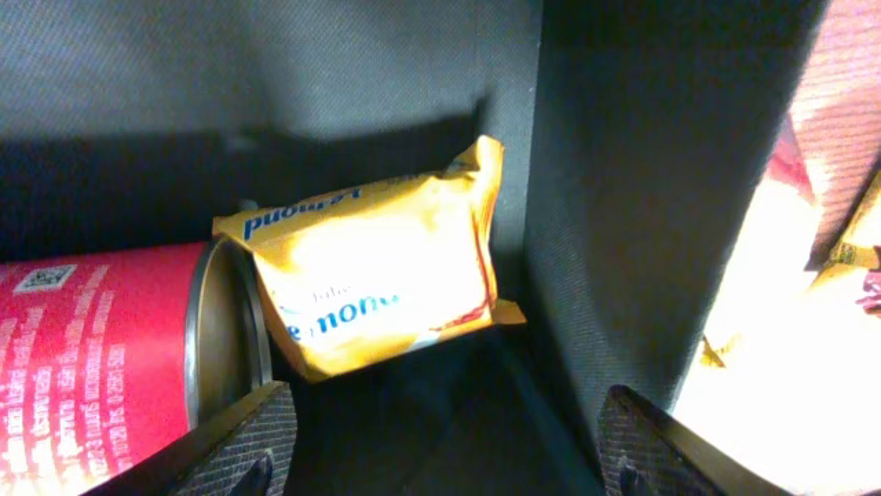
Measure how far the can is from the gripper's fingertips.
58 mm
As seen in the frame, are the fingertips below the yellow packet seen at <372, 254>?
yes
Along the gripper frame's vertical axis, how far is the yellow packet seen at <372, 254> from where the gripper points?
up 22 mm
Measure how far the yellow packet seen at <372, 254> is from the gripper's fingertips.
39 mm
